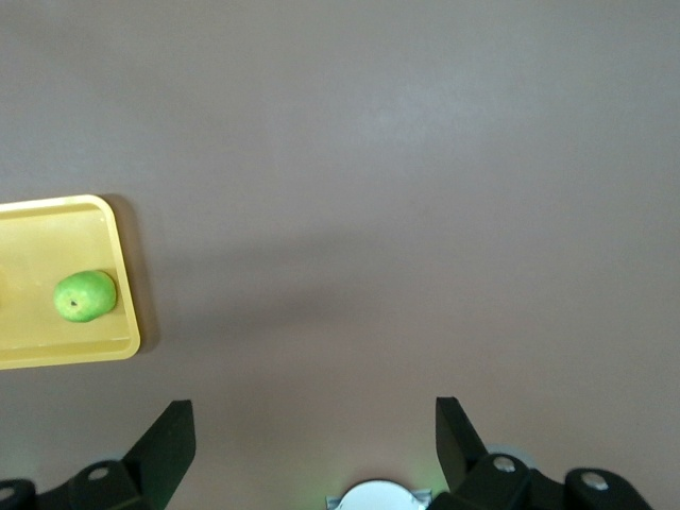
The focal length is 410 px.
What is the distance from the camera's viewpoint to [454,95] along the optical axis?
1.887ft

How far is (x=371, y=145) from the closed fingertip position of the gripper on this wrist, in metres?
0.488

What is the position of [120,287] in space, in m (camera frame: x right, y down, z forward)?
(-0.342, 0.047, 0.630)

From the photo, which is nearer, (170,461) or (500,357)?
(170,461)

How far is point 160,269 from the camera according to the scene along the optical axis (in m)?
0.652

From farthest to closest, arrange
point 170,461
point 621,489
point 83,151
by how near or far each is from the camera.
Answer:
point 83,151 > point 170,461 > point 621,489

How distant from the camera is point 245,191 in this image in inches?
24.38

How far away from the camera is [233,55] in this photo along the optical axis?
22.79 inches

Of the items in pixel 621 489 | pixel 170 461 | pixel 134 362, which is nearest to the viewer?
pixel 621 489

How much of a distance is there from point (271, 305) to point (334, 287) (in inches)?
4.14

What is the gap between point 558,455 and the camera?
68.8cm

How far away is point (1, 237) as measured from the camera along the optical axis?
2.130 ft

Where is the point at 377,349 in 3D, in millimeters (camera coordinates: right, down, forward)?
(57, 149, 663)

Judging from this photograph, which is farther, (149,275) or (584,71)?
(149,275)

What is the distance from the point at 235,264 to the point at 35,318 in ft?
1.169

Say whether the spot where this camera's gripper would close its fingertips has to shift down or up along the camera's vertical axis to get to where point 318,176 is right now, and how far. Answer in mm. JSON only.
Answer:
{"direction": "up", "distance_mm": 178}

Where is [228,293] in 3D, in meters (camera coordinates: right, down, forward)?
(-0.181, 0.059, 0.656)

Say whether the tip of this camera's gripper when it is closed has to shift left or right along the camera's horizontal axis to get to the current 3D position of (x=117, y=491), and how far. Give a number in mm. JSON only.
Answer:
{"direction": "left", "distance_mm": 43}

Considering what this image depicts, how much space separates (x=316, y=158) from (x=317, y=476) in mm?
544

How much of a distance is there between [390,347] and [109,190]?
19.78 inches

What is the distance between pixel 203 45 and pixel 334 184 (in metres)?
0.269

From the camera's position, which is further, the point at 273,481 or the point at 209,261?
the point at 273,481

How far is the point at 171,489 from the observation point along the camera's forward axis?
128 millimetres

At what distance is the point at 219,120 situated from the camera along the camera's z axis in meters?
0.599

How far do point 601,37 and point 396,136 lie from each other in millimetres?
302

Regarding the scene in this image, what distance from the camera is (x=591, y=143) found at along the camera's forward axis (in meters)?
0.580

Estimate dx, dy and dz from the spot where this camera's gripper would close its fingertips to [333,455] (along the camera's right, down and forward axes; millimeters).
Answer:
(-6, 285, 546)
